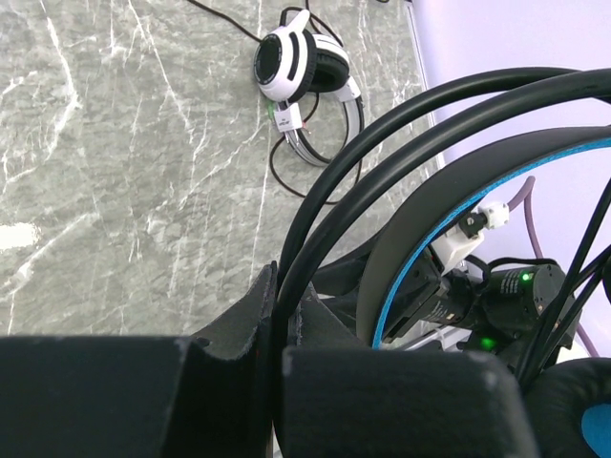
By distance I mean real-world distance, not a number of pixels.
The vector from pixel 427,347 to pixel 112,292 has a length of 0.54 metres.
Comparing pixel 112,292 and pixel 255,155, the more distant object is pixel 255,155.
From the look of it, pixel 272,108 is 0.57 metres from the camera.
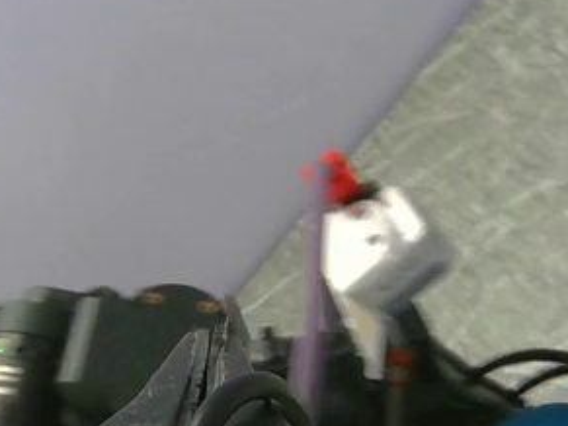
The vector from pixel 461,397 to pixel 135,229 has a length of 0.55 metres.
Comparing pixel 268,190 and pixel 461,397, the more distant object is pixel 268,190.
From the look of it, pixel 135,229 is 0.85 metres from the camera.
